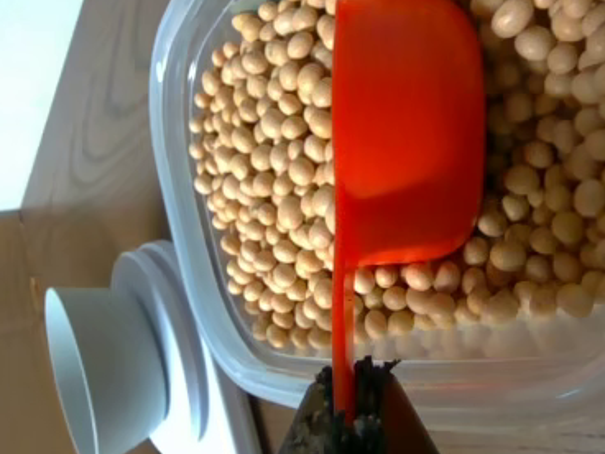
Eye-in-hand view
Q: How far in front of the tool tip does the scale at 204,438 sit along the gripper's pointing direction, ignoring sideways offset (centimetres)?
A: 18.0
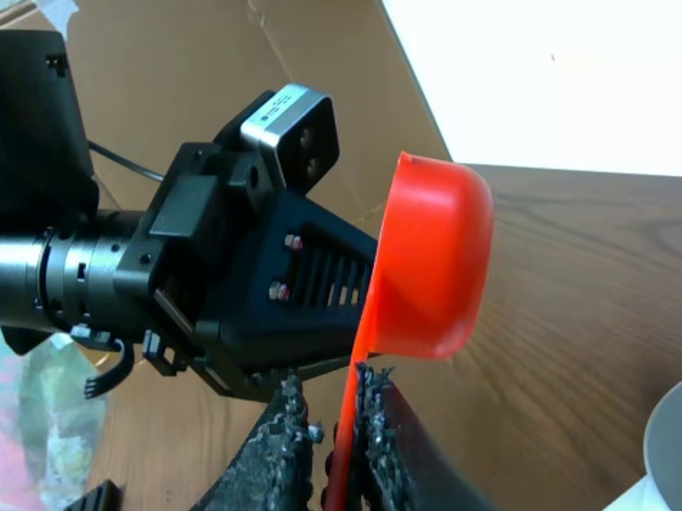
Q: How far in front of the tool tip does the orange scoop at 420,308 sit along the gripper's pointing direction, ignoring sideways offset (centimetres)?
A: 1.6
